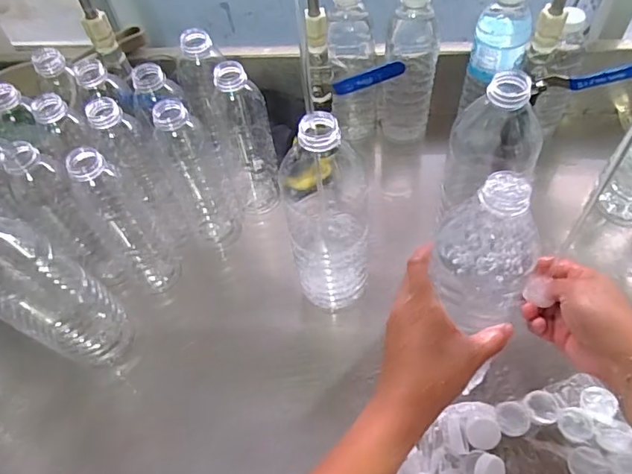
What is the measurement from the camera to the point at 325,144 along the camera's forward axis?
387mm

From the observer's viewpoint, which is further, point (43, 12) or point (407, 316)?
point (43, 12)

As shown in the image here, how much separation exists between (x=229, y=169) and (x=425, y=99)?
0.871 ft

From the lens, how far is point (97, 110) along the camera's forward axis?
49.9 centimetres

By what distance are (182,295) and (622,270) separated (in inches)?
20.84

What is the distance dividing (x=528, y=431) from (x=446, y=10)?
1.778 ft

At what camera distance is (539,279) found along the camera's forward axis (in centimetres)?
45.2

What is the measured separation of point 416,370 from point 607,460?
0.227m

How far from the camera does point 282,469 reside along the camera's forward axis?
55.9 cm

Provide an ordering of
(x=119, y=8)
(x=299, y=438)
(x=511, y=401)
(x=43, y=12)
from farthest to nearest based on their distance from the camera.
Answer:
(x=43, y=12), (x=119, y=8), (x=299, y=438), (x=511, y=401)

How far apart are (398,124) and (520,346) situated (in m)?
0.322

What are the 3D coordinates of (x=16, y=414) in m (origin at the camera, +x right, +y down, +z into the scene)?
(-0.333, 0.197, 0.566)

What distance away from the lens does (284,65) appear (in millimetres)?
690

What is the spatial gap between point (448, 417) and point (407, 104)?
386mm

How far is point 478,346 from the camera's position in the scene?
1.269 feet

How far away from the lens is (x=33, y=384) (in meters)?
0.578

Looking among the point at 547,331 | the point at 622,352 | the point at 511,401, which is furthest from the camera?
the point at 511,401

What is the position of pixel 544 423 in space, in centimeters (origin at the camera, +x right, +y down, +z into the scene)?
(21.7, 17.7, 48.4)

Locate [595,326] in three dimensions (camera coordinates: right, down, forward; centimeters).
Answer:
(21.1, 6.7, 38.4)

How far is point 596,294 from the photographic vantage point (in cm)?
39.4

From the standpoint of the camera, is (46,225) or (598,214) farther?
(598,214)

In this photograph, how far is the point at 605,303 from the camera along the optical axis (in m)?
0.385

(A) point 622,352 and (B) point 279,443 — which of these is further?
(B) point 279,443
